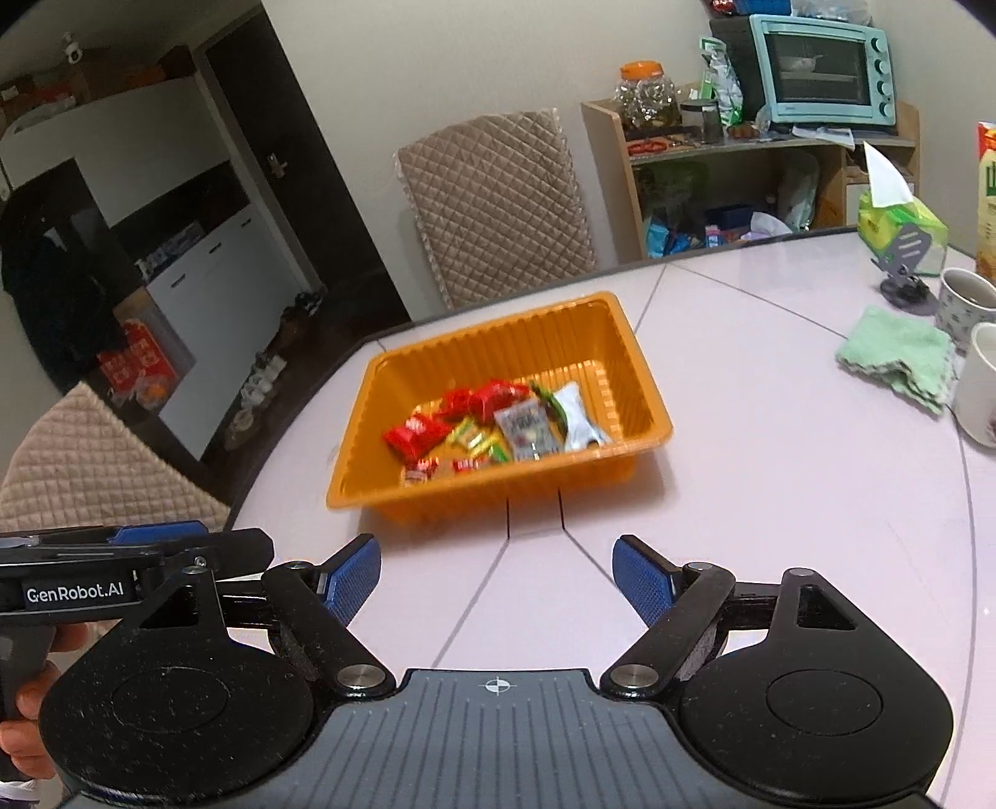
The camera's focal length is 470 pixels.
Input: Is it false that the orange tray at pixel x=582, y=341 is smaller than the red snack packet at pixel x=420, y=434 in real life?
Output: yes
Input: Hooking the green cloth at pixel x=879, y=341 and towing it rightward across the picture would take it which way, toward the centre or away from the centre?
Output: away from the centre
Input: If a list named the orange tray at pixel x=582, y=341 as the bulky one and the red snack packet at pixel x=420, y=434 as the compact one, would the list contain an error?
Output: no
